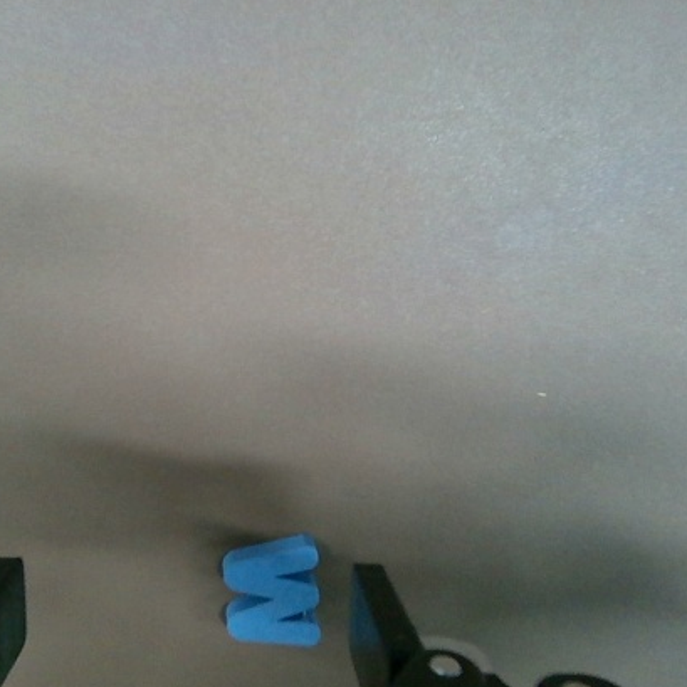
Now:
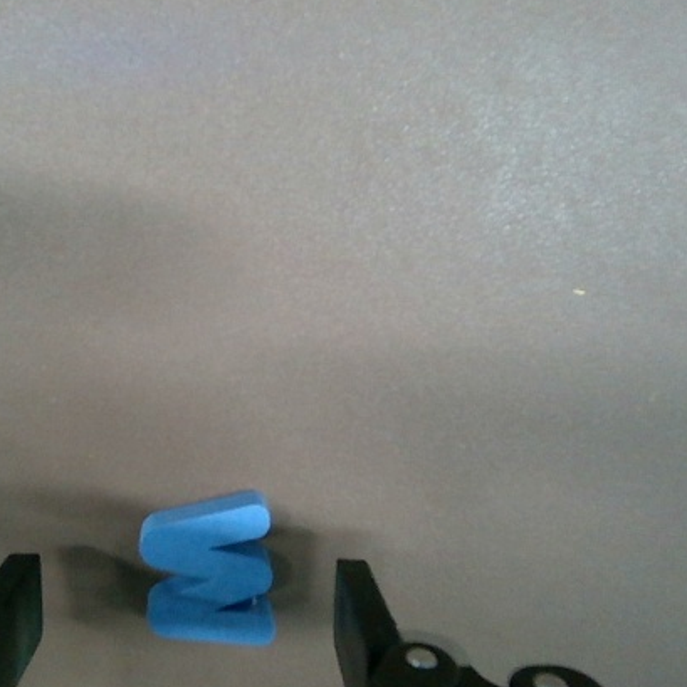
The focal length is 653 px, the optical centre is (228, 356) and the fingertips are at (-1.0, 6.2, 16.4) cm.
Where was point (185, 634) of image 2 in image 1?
[254, 638]
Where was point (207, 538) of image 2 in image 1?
[272, 569]
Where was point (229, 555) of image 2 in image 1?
[288, 581]
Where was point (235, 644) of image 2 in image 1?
[290, 645]
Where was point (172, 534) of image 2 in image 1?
[246, 567]
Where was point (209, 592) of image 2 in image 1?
[272, 608]
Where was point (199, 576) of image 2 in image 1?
[265, 596]
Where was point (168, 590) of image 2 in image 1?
[242, 606]
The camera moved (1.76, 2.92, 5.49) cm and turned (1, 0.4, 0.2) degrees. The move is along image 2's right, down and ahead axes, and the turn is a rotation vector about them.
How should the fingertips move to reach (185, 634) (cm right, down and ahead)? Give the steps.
Same point in image 1: (254, 638)
Lens distortion: small
Corrected for the turn = (254, 638) rotated by (-1, -0.4, -0.2) degrees = (251, 651)
Disparity in x = 251 − 185 = 66 px
Pixels from centre = 251 − 228 = 23 px
Depth = (focal length × move right − pixels from centre × move ahead) / disparity = (653 × 1.76 − 23 × 5.49) / 66 = (1149.28 − 126.27) / 66 = 1023.01 / 66 = 15.5 cm
Right of the camera = (x − centre x) × depth / focal length = (185 − 228) × 15.5 / 653 = -1.0 cm
Down from the camera = (y − centre y) × depth / focal length = (634 − 356) × 15.5 / 653 = 6.6 cm
Offset = (right, down, depth) − fingertips = (-1.0, 6.6, 15.5) − (-1.0, 6.2, 16.4) = (0.0, 0.4, -0.9) cm
Between the fingers? yes
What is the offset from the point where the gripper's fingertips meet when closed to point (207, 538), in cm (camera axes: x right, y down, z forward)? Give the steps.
Same point in image 1: (272, 569)
Lens distortion: small
Corrected for the turn = (272, 569) rotated by (-1, -0.4, -0.2) degrees = (268, 581)
Disparity in x = 268 − 207 = 61 px
Pixels from centre = 268 − 228 = 40 px
Depth = (focal length × move right − pixels from centre × move ahead) / disparity = (653 × 1.76 − 40 × 5.49) / 61 = (1149.28 − 219.6) / 61 = 929.68 / 61 = 15.2 cm
Right of the camera = (x − centre x) × depth / focal length = (207 − 228) × 15.2 / 653 = -0.5 cm
Down from the camera = (y − centre y) × depth / focal length = (538 − 356) × 15.2 / 653 = 4.2 cm
Offset = (right, down, depth) − fingertips = (-0.5, 4.2, 15.2) − (-1.0, 6.2, 16.4) = (0.5, -2.0, -1.2) cm
Between the fingers? no
